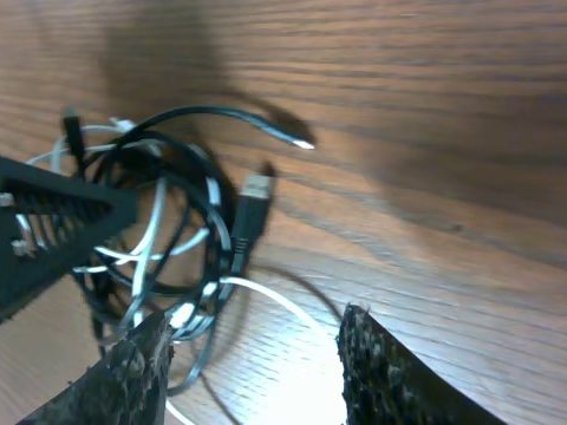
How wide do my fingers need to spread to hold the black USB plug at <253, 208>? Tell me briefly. The black USB plug at <253, 208> is roughly 15mm across.
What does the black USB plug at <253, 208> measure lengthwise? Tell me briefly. At its longest, the black USB plug at <253, 208> measures roughly 53mm.
